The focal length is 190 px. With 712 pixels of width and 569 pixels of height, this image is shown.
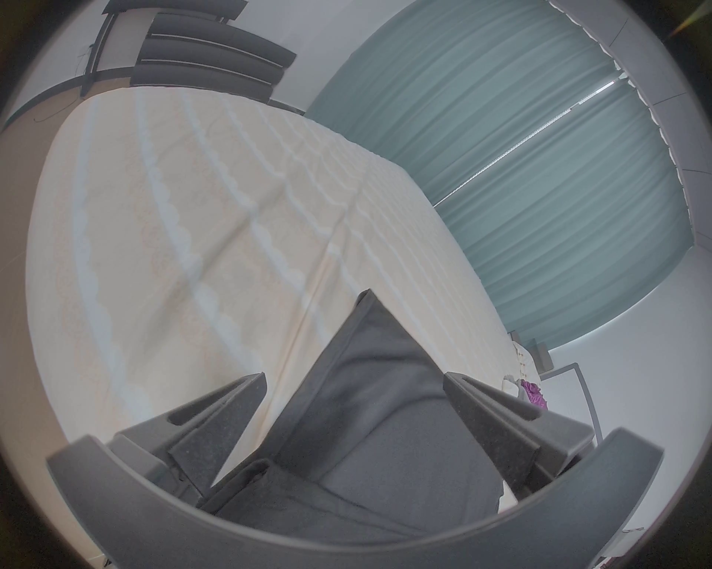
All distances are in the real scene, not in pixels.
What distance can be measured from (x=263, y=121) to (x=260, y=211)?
256mm

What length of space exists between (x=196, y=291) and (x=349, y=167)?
44.2 centimetres

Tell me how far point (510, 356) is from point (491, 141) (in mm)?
1463

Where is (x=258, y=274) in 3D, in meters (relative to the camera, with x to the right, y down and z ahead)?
(-0.084, -0.009, 0.155)

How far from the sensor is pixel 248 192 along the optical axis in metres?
0.183

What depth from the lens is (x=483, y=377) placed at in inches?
16.27

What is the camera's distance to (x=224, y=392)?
0.063m

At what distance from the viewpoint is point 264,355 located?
5.10 inches

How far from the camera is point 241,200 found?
17.2 cm

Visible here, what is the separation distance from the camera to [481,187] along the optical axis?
46.29 inches

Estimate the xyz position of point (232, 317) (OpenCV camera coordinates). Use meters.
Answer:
(-0.091, 0.024, 0.126)

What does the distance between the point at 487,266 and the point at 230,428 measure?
5.637 feet

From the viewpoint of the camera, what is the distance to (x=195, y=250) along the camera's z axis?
0.121m

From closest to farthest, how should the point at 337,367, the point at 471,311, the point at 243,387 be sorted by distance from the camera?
the point at 243,387
the point at 337,367
the point at 471,311

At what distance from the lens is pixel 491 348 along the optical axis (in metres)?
0.600

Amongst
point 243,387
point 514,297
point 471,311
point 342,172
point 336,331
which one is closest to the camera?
point 243,387

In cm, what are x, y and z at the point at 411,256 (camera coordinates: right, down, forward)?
(12.2, -6.2, 40.9)

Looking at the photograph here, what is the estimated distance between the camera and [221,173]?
16.9 centimetres

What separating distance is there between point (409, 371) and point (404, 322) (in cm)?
7.5

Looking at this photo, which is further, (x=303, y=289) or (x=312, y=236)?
(x=312, y=236)

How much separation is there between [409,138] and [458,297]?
1454mm

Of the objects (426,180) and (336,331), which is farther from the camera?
(426,180)

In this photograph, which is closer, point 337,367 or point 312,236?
point 337,367
